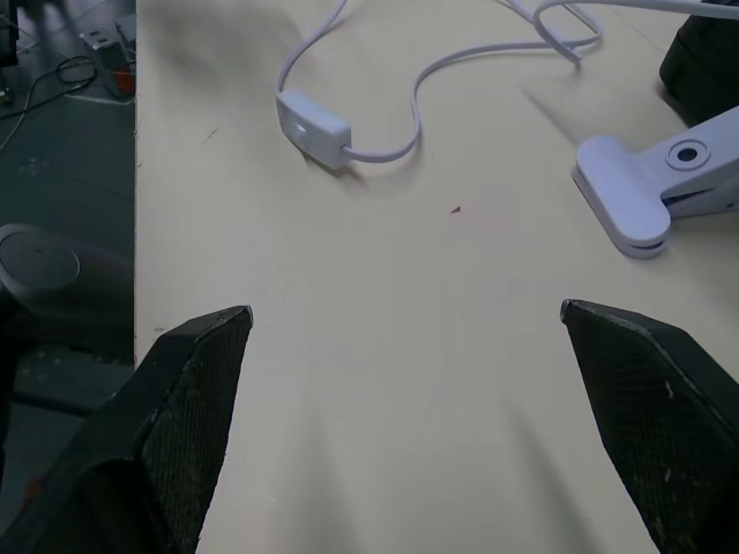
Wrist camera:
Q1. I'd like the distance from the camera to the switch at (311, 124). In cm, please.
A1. approximately 24.4 centimeters

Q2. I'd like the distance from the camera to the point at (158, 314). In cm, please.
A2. approximately 20.8 centimeters

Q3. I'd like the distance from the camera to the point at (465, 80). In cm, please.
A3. approximately 31.8 centimeters

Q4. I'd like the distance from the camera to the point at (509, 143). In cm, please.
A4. approximately 28.4 centimeters

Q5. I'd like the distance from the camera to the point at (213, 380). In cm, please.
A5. approximately 7.9 centimeters

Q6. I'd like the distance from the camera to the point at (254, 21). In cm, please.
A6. approximately 35.3 centimeters

